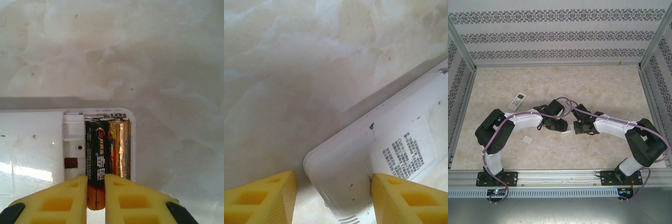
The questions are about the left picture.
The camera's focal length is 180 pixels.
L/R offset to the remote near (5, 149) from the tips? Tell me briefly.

Probably 4.4 cm to the left.

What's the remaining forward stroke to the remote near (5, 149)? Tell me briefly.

Estimated 0.5 cm.

